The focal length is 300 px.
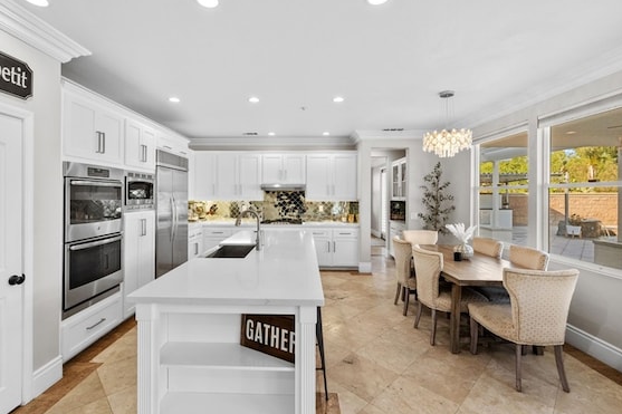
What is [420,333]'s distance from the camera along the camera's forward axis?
332 centimetres

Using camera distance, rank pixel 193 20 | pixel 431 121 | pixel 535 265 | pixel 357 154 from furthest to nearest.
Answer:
pixel 357 154 → pixel 431 121 → pixel 535 265 → pixel 193 20

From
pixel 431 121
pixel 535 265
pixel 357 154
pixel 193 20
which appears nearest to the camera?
pixel 193 20

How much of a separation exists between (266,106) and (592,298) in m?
4.00

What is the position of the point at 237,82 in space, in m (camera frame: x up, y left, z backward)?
(1.32, 0.78, -3.11)

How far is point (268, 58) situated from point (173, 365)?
2379mm

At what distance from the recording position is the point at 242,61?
2638 mm

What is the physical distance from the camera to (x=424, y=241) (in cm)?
451

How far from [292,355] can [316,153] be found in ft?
15.4

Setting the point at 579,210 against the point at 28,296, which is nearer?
the point at 28,296

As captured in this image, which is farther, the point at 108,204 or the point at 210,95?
the point at 210,95

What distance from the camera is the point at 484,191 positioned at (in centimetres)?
475

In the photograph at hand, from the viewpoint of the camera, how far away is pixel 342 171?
238 inches

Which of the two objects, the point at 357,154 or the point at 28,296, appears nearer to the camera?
the point at 28,296

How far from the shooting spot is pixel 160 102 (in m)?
3.73

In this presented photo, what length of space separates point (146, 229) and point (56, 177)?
146 centimetres

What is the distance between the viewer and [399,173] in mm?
6684

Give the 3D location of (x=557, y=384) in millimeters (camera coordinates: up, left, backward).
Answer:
(-1360, -1890, -2497)

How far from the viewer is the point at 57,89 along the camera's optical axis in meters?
2.18

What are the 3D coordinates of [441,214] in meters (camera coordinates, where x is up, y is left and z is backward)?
(-0.13, -2.33, -5.61)

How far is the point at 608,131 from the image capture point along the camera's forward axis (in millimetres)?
2949

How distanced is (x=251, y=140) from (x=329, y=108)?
2502 mm

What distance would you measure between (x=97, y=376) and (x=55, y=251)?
1.05 metres
